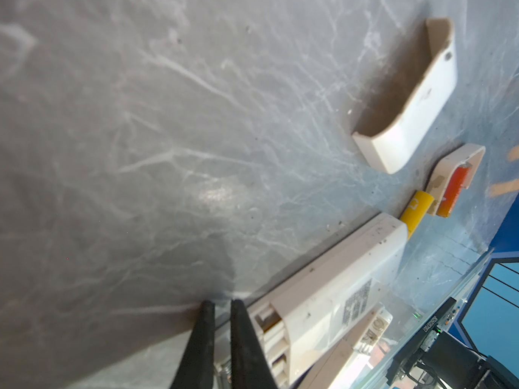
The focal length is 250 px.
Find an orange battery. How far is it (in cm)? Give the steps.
Location: (456, 186)
Edge pixels: (441, 216), (466, 163)
Apparent size = sqrt((466 - 441)^2 + (216 - 163)^2) = 59 px
True size ≈ 4.2 cm
Distance from the camera = focal length * true size / apparent size = 250 * 4.2 / 59 = 17.8 cm
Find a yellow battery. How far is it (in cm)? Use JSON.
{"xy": [423, 200], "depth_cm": 16.4}
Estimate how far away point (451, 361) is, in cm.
39.8
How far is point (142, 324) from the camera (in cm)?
8.2
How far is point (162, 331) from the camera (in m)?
0.088
